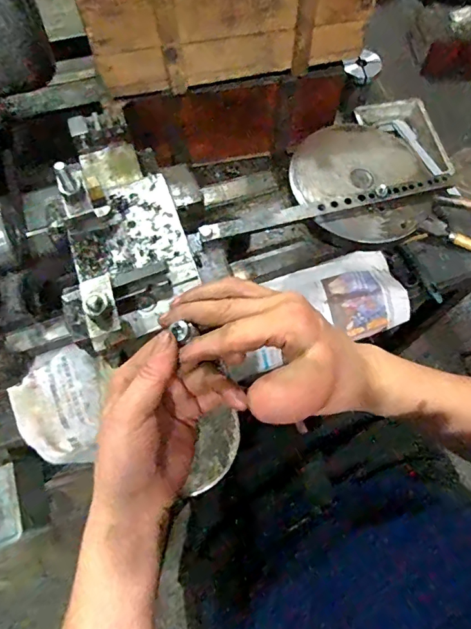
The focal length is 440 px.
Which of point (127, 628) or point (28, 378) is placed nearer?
point (127, 628)

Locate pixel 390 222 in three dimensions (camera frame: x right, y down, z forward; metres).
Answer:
(0.197, -0.118, 0.538)

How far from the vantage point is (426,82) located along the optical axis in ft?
5.70

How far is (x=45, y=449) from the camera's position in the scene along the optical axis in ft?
2.03

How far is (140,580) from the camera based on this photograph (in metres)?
0.30

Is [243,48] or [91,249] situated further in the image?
[243,48]

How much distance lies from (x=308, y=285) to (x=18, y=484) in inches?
18.33

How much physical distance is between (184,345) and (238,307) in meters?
0.04

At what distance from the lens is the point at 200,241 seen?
0.51 metres

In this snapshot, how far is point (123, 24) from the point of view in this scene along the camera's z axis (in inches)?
18.12

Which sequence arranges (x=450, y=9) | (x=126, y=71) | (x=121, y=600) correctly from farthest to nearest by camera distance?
(x=450, y=9) > (x=126, y=71) > (x=121, y=600)

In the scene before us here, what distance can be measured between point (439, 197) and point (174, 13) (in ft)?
1.29

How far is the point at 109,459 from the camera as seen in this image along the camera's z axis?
28.6cm

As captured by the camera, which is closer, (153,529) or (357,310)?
(153,529)

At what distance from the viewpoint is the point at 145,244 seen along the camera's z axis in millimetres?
459

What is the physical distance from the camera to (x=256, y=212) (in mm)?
587

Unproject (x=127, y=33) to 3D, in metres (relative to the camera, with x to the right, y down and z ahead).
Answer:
(-0.122, -0.315, 0.470)

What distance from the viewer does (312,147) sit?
564mm

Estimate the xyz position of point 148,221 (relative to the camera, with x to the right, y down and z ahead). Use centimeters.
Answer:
(-9.2, -10.1, 46.9)

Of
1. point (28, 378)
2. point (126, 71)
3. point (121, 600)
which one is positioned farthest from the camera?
point (28, 378)

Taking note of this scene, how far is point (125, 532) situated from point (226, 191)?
0.41 m

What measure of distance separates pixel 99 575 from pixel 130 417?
98 millimetres

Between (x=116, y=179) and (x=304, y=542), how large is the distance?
0.46 m
